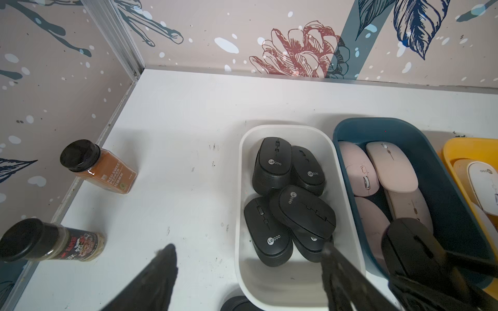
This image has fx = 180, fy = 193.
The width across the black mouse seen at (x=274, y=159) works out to 6cm.
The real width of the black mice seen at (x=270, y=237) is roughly 5cm.
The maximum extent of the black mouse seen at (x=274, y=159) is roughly 9cm.
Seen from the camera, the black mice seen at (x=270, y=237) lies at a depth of 26cm.
